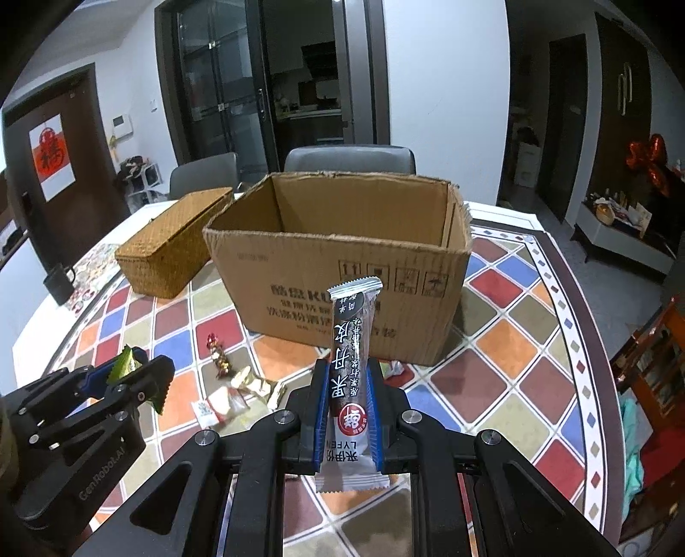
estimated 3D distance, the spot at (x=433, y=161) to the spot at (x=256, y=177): 46 inches
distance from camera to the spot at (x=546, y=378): 9 inches
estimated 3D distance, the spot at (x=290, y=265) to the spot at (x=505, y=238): 17 inches
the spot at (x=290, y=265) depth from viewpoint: 8 inches
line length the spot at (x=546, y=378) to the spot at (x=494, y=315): 4 inches
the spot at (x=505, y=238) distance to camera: 17 inches
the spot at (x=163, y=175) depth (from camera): 64 inches
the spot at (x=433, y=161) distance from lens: 46 inches
